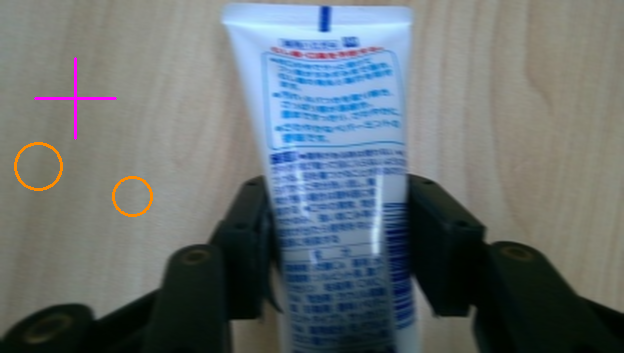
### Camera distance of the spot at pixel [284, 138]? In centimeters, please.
Around 7.7 cm.

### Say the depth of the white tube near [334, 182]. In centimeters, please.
It's 7.6 cm away.

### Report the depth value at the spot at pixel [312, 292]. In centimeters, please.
The camera is 7.3 cm from the spot at pixel [312, 292].

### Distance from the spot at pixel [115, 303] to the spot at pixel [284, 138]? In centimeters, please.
Approximately 8.2 cm.

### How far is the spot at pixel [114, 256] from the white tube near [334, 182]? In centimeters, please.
They're about 8.0 cm apart.

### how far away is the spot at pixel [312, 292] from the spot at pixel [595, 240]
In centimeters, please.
Approximately 12.1 cm.

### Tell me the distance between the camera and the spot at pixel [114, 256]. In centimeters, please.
That's 10.4 cm.

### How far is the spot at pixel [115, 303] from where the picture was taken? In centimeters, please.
About 10.4 cm.

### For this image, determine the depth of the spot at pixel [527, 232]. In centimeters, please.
Around 12.1 cm.

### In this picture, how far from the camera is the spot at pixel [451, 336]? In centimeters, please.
Somewhere near 11.7 cm.

